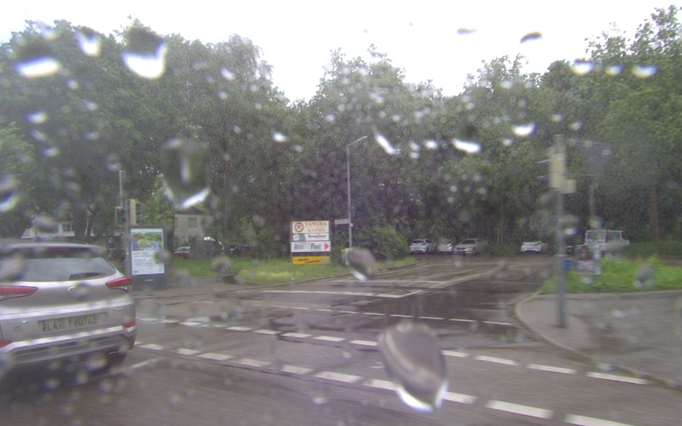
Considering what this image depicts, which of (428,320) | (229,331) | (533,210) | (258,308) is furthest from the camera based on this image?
(533,210)

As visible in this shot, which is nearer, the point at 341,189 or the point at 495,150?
the point at 341,189

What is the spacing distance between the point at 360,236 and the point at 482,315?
2103 cm

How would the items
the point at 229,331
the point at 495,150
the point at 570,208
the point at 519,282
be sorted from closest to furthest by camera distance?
the point at 229,331 → the point at 519,282 → the point at 495,150 → the point at 570,208

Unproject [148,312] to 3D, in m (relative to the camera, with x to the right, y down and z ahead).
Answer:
(-2.20, 1.10, 5.25)

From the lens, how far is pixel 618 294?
12.3 metres

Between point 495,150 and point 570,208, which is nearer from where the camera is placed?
point 495,150

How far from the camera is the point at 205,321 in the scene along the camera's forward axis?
9.56 m

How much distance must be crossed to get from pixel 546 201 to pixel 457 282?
3126 centimetres

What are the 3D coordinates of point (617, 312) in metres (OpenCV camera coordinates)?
(5.71, 1.97, 9.25)

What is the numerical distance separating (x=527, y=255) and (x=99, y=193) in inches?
1289

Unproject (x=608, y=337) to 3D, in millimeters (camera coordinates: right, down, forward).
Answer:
(4392, 1961, 7320)

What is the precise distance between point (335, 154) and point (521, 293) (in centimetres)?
2137

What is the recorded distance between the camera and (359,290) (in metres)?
15.1

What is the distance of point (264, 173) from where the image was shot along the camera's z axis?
42614 millimetres

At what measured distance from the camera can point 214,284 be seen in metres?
19.1

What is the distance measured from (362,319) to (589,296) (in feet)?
20.8

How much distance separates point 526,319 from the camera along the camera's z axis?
9.19 metres

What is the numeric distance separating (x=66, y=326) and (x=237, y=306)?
7.77 m

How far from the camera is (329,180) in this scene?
104 ft

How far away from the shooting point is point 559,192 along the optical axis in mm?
8236

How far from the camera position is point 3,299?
423 centimetres
